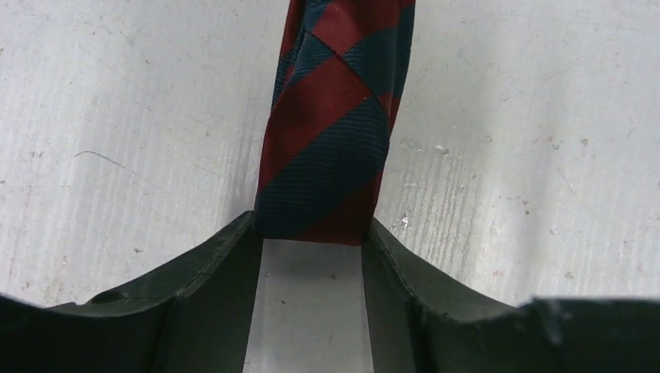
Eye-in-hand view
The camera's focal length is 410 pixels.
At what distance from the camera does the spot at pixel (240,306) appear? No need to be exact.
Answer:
11 centimetres
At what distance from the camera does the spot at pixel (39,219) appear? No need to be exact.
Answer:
15 centimetres
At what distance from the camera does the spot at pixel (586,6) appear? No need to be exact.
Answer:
16 centimetres
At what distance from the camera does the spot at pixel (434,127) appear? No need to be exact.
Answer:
15 centimetres
